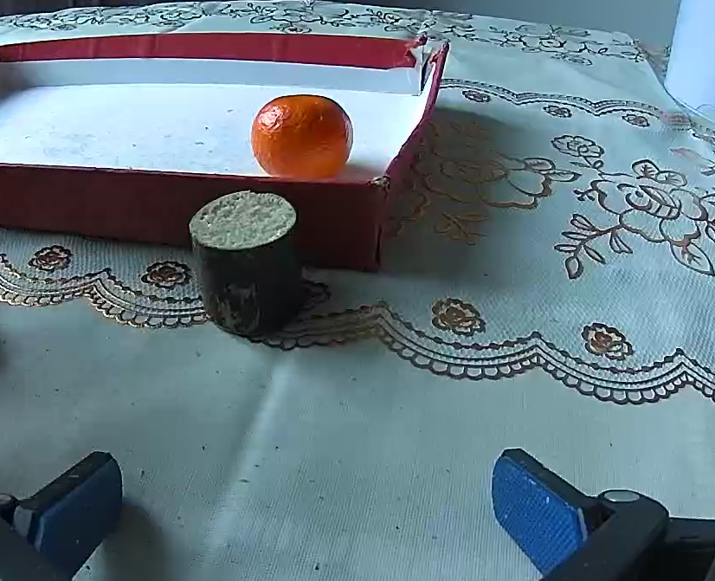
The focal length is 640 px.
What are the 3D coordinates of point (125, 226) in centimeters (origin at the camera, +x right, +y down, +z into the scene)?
(-8.8, -2.5, 23.7)

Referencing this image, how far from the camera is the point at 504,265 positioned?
0.242 m

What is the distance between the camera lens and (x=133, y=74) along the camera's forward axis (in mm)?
394

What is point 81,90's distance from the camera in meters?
0.393

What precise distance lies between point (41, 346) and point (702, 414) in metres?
0.215

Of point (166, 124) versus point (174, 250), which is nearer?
point (174, 250)

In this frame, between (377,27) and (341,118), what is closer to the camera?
(341,118)

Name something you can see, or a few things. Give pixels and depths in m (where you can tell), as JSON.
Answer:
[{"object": "orange", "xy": [302, 136], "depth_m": 0.256}, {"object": "lace tablecloth", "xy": [661, 250]}, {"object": "red box", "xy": [107, 203], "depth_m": 0.230}]

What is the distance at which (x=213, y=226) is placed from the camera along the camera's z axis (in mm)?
197

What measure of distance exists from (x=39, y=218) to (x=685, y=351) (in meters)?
0.253

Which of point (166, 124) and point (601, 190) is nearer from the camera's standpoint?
point (601, 190)

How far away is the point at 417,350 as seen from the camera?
0.663ft

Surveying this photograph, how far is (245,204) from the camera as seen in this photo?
20.7 cm

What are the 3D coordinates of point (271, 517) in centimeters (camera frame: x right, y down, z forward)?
(-2.0, 5.5, 14.9)

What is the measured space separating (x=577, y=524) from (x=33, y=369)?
16.6 cm

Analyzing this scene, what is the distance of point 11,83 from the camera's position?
407 millimetres

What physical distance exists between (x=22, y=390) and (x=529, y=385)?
0.155m

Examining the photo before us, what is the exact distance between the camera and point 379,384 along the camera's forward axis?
18.9 centimetres
